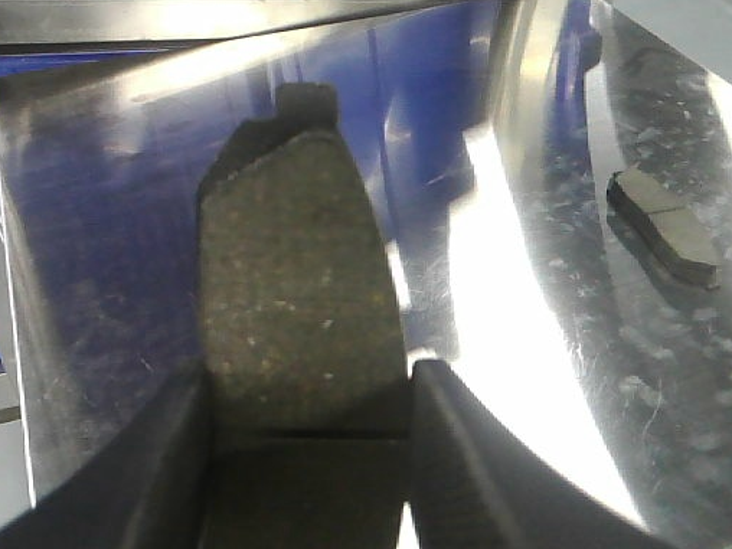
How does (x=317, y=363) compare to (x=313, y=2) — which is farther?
(x=313, y=2)

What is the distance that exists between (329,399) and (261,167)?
3.9cm

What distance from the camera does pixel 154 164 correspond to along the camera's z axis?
503 mm

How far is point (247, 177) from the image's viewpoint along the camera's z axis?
0.363ft

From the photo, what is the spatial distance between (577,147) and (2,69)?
0.485 metres

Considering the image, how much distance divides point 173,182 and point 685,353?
1.116ft

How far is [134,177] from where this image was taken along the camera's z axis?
1.606 ft

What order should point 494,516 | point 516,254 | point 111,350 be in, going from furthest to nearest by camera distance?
point 516,254 > point 111,350 > point 494,516

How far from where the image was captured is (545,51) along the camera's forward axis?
675 millimetres

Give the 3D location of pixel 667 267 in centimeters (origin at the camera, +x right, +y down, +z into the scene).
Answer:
(19.2, -0.5, 47.4)

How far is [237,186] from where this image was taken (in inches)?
4.37

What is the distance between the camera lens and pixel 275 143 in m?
0.110

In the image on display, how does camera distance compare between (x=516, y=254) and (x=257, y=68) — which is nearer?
(x=516, y=254)

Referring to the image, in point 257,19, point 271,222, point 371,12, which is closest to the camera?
point 271,222

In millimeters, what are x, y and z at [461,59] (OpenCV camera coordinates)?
(88, -198, 652)

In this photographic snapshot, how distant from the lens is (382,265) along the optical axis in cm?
11.6

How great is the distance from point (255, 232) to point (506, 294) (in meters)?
0.347

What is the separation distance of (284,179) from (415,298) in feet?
1.071

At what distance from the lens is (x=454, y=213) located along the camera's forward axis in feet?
1.623

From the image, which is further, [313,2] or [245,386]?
[313,2]

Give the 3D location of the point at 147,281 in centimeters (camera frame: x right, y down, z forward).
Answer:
(-13.1, 0.5, 42.0)

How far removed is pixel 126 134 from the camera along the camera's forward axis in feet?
1.722

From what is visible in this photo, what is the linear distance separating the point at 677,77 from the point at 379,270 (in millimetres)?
632
